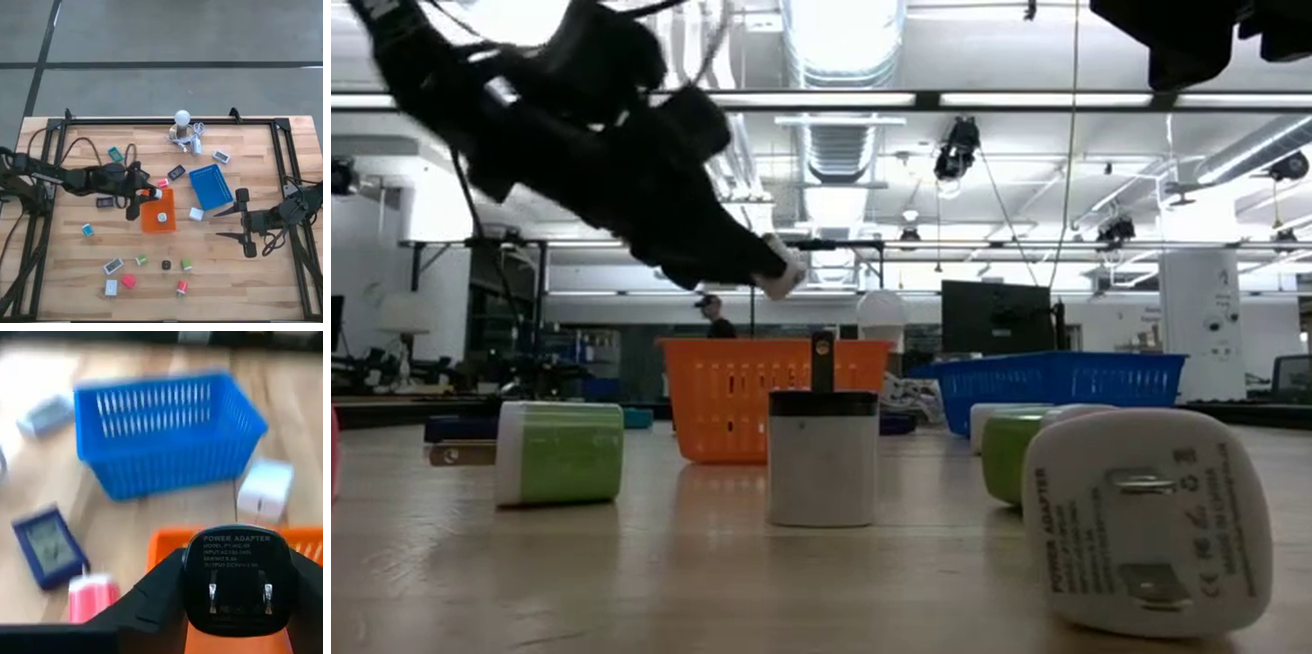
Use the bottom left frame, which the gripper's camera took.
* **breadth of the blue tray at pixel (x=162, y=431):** 15.1 cm
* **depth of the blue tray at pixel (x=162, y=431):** 33.8 cm
